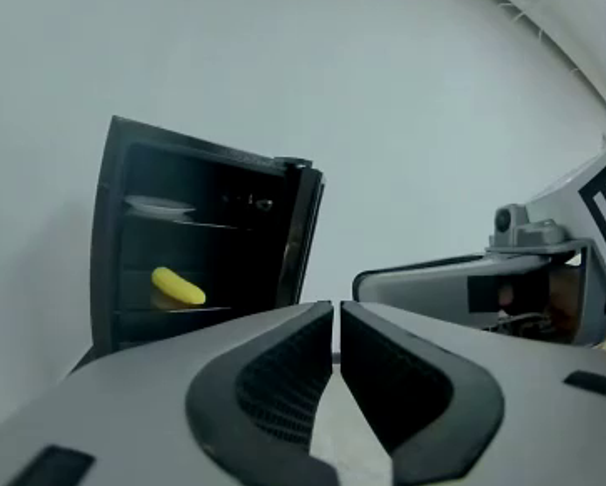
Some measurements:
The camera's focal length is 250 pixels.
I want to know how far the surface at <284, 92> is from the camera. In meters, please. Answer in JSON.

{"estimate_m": 1.025}

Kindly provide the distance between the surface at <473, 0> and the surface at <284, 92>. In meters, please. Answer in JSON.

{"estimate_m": 1.550}

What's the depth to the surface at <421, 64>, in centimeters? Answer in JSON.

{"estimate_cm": 106.3}

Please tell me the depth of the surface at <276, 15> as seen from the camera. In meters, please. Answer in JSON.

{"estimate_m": 0.895}

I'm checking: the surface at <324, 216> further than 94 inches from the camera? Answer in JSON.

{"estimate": false}

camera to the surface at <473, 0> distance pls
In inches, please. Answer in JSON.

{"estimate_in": 37.6}

